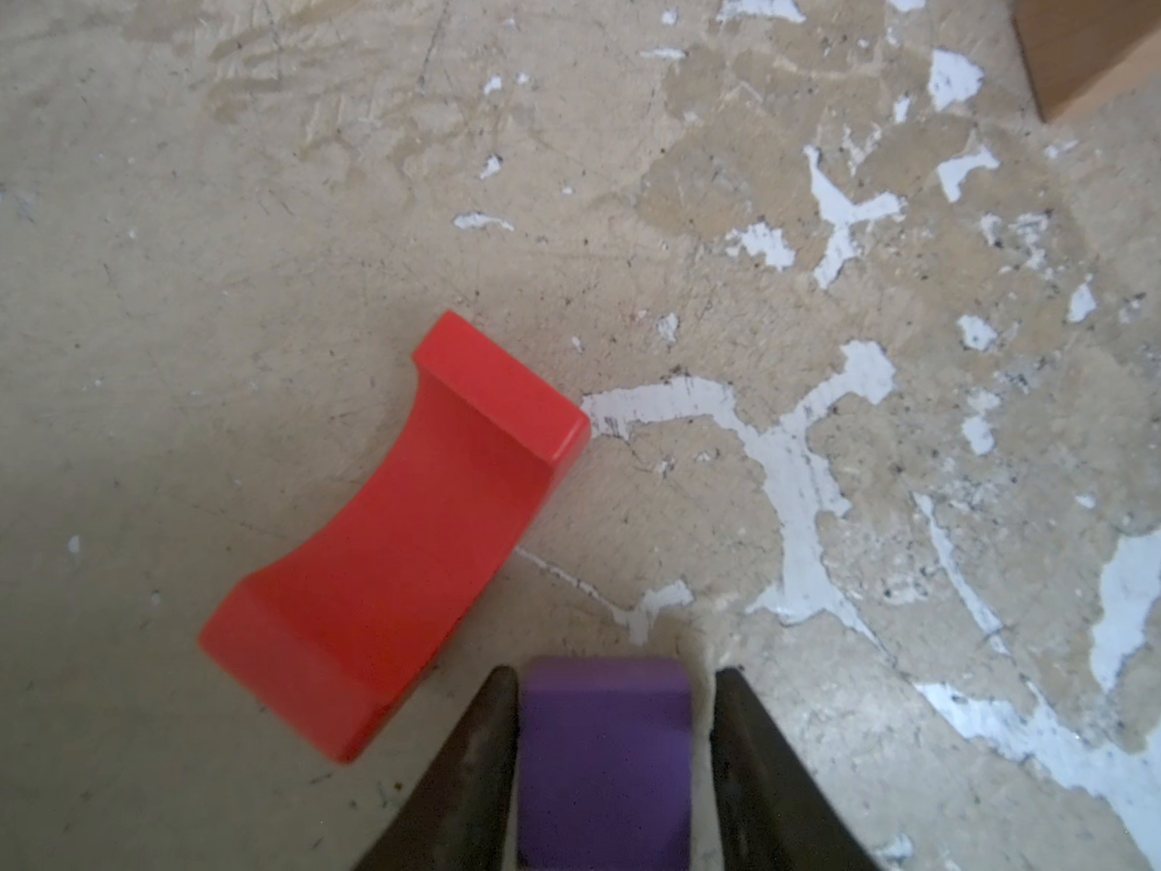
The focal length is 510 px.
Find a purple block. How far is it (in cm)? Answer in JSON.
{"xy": [605, 759], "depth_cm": 8.8}
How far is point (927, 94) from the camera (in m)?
0.12
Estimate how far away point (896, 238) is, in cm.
11.9
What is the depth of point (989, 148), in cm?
12.2
